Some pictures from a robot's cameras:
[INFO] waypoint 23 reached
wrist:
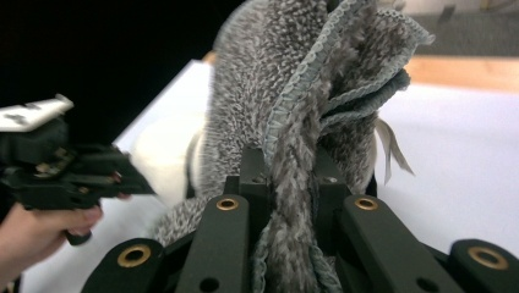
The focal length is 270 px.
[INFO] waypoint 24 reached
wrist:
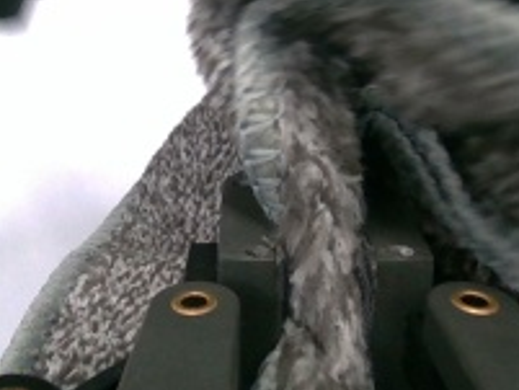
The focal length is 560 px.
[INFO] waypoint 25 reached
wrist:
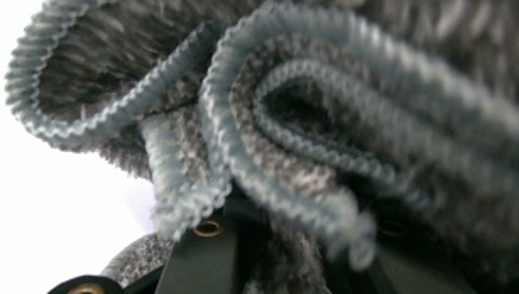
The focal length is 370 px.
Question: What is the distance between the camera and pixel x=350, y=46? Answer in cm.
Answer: 6.4 cm

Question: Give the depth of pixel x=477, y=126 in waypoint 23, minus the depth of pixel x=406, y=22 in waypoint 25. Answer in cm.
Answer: 18.5 cm

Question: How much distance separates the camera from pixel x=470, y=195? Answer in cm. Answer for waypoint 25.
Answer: 6.5 cm

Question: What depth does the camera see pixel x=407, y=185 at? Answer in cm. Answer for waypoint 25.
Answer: 7.3 cm

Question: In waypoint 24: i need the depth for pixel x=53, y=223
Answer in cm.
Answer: 26.0 cm

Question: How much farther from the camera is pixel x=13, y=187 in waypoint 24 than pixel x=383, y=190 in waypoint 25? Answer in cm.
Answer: 20.5 cm

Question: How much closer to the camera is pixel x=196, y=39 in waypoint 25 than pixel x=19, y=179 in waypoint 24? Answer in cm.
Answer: 20.2 cm

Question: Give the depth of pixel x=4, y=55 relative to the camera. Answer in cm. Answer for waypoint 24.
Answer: 35.1 cm

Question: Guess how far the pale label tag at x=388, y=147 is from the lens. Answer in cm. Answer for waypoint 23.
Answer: 27.1 cm

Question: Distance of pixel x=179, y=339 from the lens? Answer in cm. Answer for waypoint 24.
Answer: 6.5 cm

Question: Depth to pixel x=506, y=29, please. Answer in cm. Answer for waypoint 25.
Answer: 5.3 cm

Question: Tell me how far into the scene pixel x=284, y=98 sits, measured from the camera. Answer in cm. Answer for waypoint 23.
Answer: 8.4 cm

